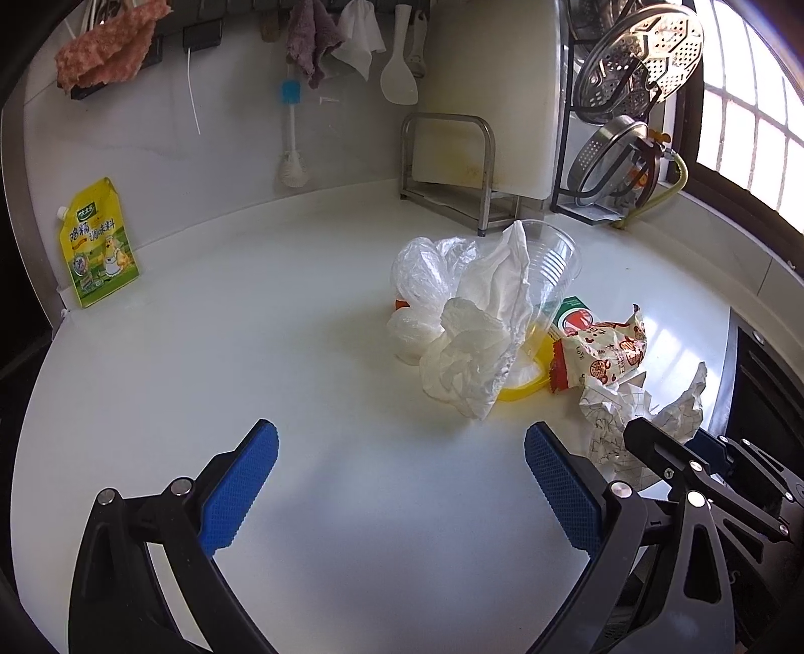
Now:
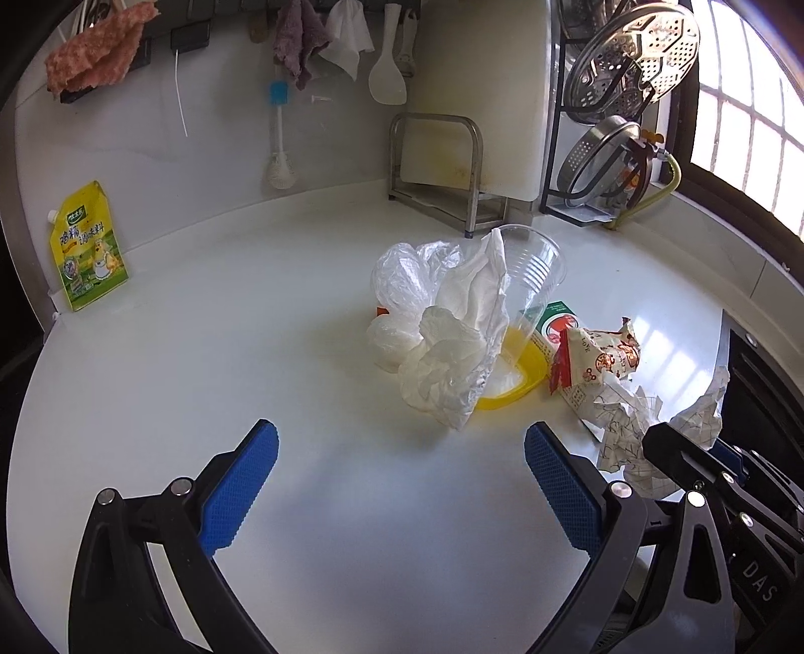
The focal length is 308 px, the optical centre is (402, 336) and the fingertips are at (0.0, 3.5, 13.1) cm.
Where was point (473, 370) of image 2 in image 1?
[500, 357]
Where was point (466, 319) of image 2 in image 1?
[488, 310]
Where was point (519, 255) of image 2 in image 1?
[536, 249]
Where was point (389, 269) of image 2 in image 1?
[410, 262]
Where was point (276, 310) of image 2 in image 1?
[291, 305]
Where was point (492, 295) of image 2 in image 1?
[515, 285]
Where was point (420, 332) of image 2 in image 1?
[441, 324]
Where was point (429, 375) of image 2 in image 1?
[451, 366]
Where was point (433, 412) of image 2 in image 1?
[455, 403]
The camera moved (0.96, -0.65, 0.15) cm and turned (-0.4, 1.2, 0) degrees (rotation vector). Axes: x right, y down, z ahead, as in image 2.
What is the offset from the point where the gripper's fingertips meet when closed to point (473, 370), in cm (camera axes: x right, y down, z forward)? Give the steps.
Match in image 1: (500, 357)
Lens distortion: too large to triangulate
Estimated depth ~ 15.2 cm
Right of the camera = (x - centre x) * depth / focal length = (473 - 402) * 15.2 / 308 = 3.5 cm
Down from the camera = (y - centre y) * depth / focal length = (370 - 336) * 15.2 / 308 = 1.7 cm
Offset = (right, down, depth) - fingertips = (3.5, 1.7, 15.2) - (0.0, 3.5, 13.1) = (3.5, -1.8, 2.1) cm
Would closing now pinch that exact spot? no
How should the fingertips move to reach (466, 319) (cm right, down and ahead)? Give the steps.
Match in image 1: (488, 310)
Lens distortion: too large to triangulate
Estimated depth ~ 16.1 cm
Right of the camera = (x - centre x) * depth / focal length = (466 - 402) * 16.1 / 308 = 3.3 cm
Down from the camera = (y - centre y) * depth / focal length = (319 - 336) * 16.1 / 308 = -0.9 cm
Offset = (right, down, depth) - fingertips = (3.3, -0.9, 16.1) - (0.0, 3.5, 13.1) = (3.3, -4.4, 3.0) cm
Would closing now pinch that exact spot? no
